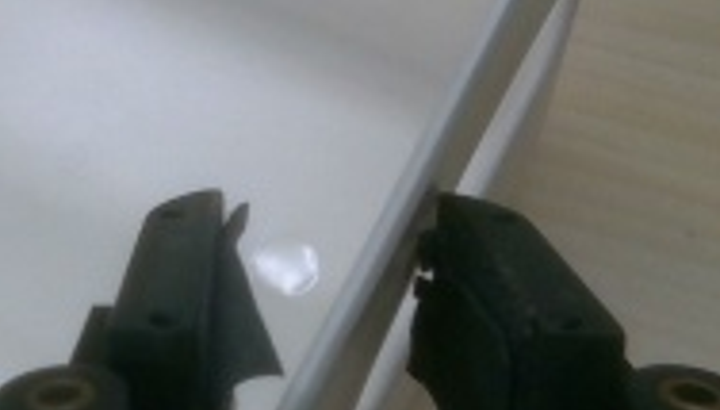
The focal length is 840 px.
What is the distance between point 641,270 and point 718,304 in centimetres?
2.0

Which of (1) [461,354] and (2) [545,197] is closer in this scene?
(1) [461,354]

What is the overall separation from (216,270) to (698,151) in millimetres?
193

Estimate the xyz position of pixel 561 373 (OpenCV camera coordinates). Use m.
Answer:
(0.017, 0.015, 0.075)

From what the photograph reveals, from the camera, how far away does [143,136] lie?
25.2 cm

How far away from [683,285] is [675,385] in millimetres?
165

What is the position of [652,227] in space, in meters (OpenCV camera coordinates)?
(0.078, 0.006, 0.236)

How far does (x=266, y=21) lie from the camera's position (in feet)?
0.858

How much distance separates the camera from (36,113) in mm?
256

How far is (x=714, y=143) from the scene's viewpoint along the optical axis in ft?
0.804

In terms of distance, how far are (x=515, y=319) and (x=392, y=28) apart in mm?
183

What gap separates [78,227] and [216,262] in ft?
0.549

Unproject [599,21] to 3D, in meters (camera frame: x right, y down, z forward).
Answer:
(0.071, -0.056, 0.264)

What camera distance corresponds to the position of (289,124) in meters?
0.252

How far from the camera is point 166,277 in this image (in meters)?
0.081

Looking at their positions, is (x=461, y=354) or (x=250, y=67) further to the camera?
(x=250, y=67)

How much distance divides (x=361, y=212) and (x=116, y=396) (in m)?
0.173

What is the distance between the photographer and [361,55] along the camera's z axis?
0.256m

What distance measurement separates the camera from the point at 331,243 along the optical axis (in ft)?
0.769

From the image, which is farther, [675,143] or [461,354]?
[675,143]

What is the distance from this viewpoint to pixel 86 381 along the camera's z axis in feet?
0.224
